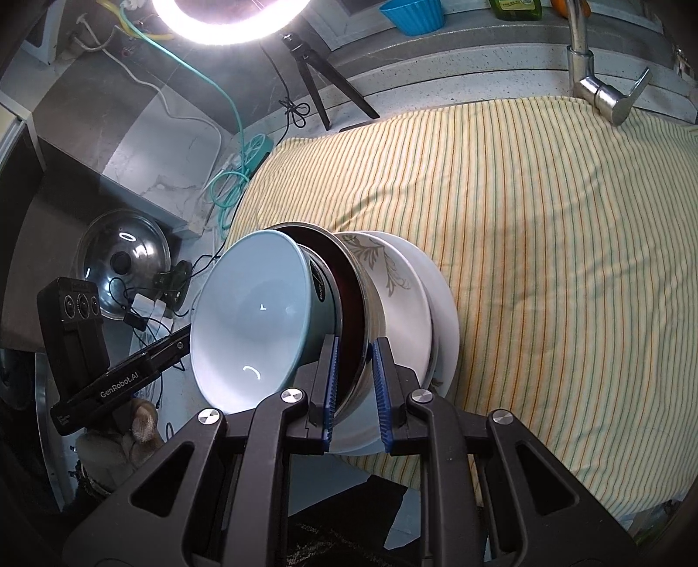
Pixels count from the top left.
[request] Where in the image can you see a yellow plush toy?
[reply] I can't find the yellow plush toy in this picture.
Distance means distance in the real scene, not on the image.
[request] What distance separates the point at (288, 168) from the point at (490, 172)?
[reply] roughly 32.0 cm
